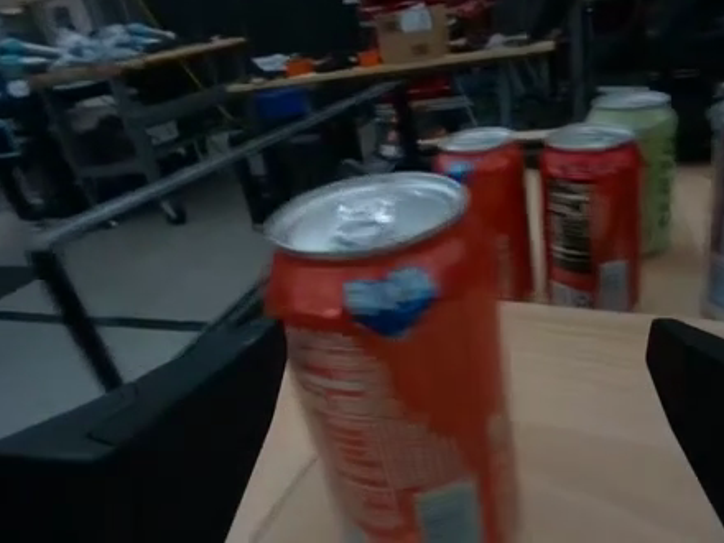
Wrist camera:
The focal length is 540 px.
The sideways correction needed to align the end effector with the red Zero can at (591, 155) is 9 cm right.
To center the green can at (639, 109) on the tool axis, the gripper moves 14 cm right and 2 cm up.
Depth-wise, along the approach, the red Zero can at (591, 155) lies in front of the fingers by 22 cm.
